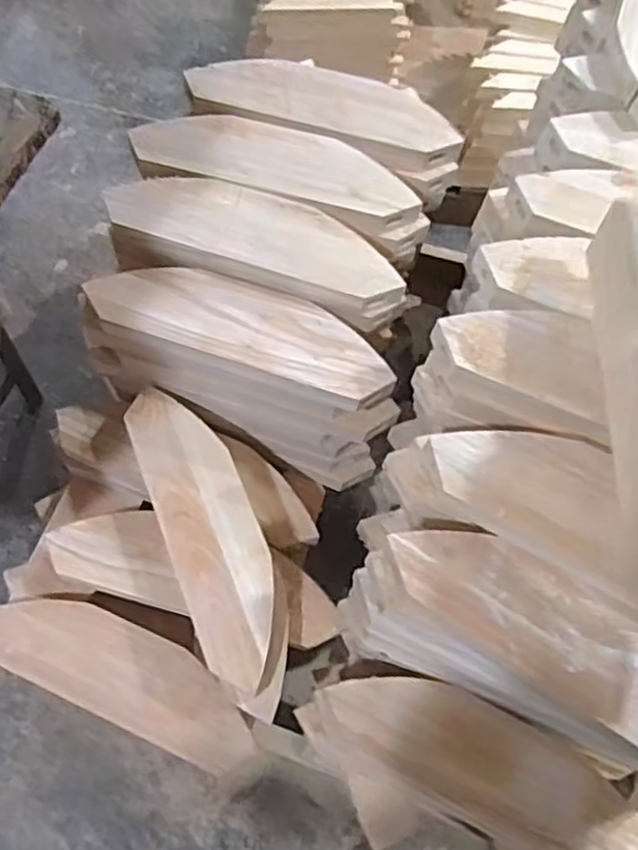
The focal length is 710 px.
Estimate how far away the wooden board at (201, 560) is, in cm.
71.8
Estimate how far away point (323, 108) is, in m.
0.832
